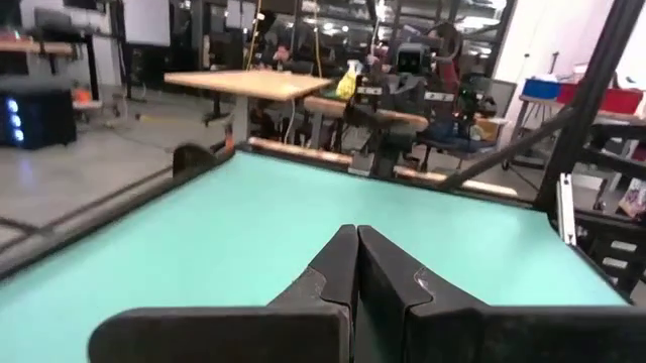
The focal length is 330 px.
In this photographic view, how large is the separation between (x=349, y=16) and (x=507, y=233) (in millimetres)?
3245

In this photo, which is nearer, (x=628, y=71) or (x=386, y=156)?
(x=386, y=156)

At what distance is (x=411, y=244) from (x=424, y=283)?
0.46 meters

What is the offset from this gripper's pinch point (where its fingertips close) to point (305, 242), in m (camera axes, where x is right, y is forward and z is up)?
(-0.040, 0.365, -0.066)

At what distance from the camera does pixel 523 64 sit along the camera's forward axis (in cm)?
260.2

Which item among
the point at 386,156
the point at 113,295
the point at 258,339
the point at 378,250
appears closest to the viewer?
the point at 258,339

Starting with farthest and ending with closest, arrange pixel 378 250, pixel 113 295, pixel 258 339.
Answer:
pixel 113 295 > pixel 378 250 > pixel 258 339

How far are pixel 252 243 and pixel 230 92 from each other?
125.9 centimetres

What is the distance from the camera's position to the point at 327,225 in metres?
0.52

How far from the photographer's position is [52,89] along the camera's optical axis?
8.674 feet

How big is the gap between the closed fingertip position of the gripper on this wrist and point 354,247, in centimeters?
2.3

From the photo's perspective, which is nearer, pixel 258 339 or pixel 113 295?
pixel 258 339

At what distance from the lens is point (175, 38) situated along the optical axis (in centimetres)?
317.1

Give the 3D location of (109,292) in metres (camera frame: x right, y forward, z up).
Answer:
(-0.230, 0.343, -0.116)

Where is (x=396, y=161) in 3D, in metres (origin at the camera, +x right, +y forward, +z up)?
(0.158, 0.737, 0.050)

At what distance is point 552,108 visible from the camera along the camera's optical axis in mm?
2122

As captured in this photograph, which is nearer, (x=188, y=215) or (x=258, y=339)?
(x=258, y=339)

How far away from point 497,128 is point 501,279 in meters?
1.58

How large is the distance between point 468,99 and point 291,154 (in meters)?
1.22

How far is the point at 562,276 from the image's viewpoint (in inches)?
18.28

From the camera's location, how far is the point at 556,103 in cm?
206.6

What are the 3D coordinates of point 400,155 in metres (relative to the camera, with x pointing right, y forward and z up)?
(0.169, 0.744, 0.064)

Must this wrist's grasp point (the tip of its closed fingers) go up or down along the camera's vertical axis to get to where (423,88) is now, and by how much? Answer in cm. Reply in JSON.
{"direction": "up", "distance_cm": 18.3}

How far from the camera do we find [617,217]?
2.127ft

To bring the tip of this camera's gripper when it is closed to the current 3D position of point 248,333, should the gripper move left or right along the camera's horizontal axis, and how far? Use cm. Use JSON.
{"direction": "left", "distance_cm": 1.9}

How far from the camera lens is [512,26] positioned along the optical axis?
264.1 centimetres

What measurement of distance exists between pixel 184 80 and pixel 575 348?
5.829 feet
